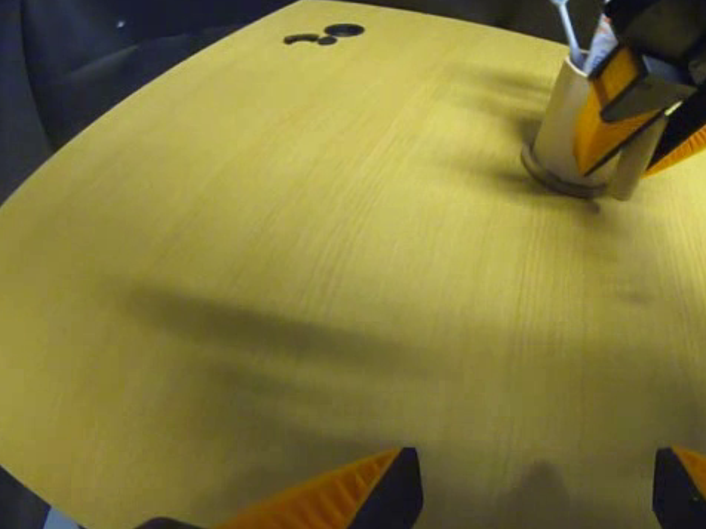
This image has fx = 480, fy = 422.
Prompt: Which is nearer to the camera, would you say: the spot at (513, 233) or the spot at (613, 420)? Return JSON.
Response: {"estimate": "spot at (613, 420)"}

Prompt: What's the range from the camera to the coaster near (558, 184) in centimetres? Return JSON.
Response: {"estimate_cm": 32.9}

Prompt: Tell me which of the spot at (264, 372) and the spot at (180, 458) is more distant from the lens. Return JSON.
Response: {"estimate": "spot at (264, 372)"}

